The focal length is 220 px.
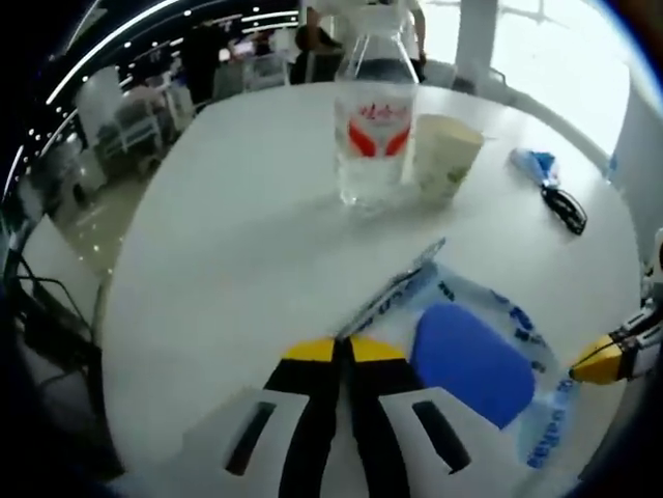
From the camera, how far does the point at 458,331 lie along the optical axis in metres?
0.115

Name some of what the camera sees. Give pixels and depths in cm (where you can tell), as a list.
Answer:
- upright clear water bottle [374,135]
- coiled black cable [566,206]
- pale paper cup [447,156]: 16.2 cm
- wipes pack [471,364]: 9.9 cm

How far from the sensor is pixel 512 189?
0.245m

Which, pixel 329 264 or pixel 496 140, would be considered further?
pixel 496 140

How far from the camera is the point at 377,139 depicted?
0.136 metres

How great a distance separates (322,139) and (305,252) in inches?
8.29

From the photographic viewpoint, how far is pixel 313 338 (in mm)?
128

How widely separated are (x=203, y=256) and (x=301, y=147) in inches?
7.89

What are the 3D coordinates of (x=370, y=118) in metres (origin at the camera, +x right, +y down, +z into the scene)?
(0.019, -0.080, 0.125)

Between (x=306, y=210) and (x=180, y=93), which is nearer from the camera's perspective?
(x=306, y=210)

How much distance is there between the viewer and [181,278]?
0.494 feet

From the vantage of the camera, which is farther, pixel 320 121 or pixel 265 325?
pixel 320 121

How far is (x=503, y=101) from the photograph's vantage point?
39.11 inches

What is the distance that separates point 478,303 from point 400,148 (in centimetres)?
12.6

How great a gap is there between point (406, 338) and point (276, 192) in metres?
0.183

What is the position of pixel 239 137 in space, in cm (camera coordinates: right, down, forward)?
(-17.8, -18.6, 32.9)

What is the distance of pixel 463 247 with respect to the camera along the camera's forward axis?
17.5cm

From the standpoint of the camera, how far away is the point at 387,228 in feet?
0.616
